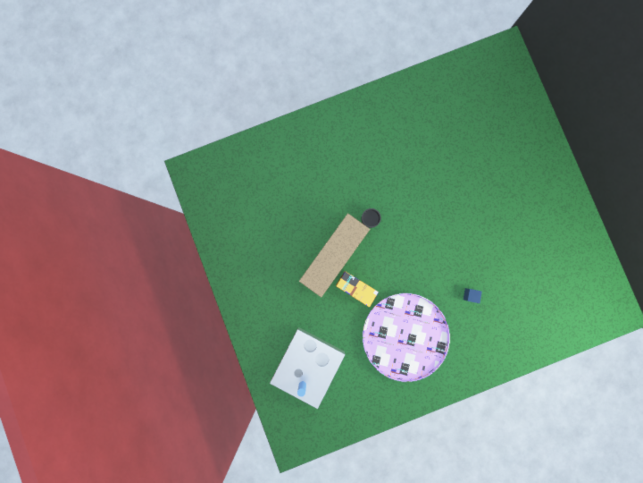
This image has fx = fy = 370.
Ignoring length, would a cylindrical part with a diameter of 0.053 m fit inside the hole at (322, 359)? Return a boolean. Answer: false
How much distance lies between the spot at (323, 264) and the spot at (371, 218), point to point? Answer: 0.172 m
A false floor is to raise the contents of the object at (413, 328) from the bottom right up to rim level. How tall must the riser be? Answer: 0.014 m
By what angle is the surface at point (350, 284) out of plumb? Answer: 90°
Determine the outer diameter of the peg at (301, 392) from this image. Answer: 0.018 m
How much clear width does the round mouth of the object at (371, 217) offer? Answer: 0.042 m
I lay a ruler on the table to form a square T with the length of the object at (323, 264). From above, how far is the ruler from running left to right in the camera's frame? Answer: 38°
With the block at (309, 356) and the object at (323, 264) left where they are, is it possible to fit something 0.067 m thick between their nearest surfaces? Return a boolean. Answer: true
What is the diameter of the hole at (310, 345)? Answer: 0.030 m
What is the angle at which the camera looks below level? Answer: 87°
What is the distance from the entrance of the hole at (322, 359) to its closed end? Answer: 0.011 m
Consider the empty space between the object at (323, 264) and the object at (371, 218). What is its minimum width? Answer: 0.007 m
